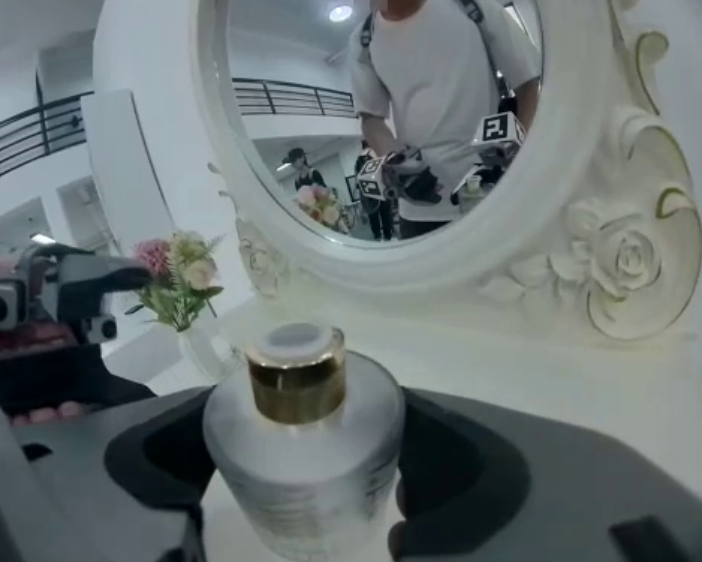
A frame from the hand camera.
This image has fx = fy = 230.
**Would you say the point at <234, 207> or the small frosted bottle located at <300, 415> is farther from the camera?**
The point at <234, 207>.

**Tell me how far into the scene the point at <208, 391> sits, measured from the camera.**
Approx. 6.6 centimetres.

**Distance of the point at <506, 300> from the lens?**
Approx. 20.3 centimetres.

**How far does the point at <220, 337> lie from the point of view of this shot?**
Approx. 39.1 centimetres.

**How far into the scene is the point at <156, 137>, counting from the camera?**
Approx. 55.1 centimetres.

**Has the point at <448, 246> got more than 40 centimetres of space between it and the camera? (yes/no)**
No.

